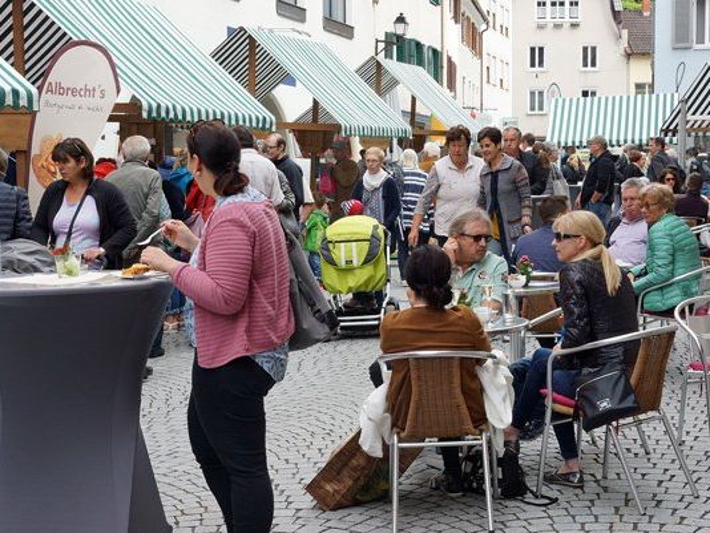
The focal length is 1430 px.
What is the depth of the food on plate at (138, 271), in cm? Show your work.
Edges: (121, 276), (151, 269)
Physical size ≈ 11.4 cm
Apparent size = √((151 - 121)² + (276 - 269)²) = 31 px
Depth = focal length × physical size / apparent size = 1430 × 11.4 / 31 = 525.9 cm
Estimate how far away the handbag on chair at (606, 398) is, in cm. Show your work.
Edges: (576, 407), (632, 387)
Physical size ≈ 26.4 cm
Apparent size = √((632 - 576)² + (407 - 387)²) = 59 px
Depth = focal length × physical size / apparent size = 1430 × 26.4 / 59 = 639.9 cm
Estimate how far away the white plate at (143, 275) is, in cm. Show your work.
Edges: (112, 276), (167, 274)
Physical size ≈ 20.5 cm
Apparent size = √((167 - 112)² + (276 - 274)²) = 55 px
Depth = focal length × physical size / apparent size = 1430 × 20.5 / 55 = 533.0 cm
